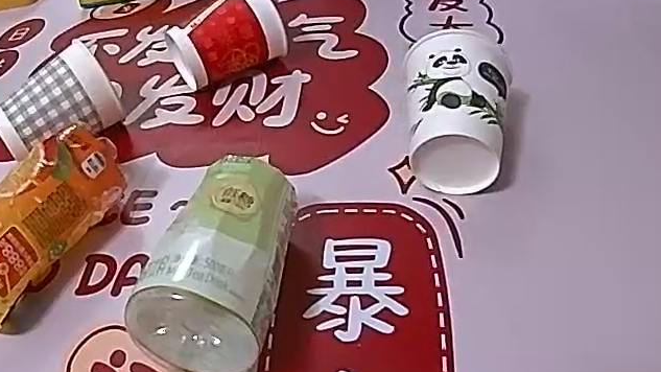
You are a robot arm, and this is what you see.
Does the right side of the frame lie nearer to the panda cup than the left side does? yes
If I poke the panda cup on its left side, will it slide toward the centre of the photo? no
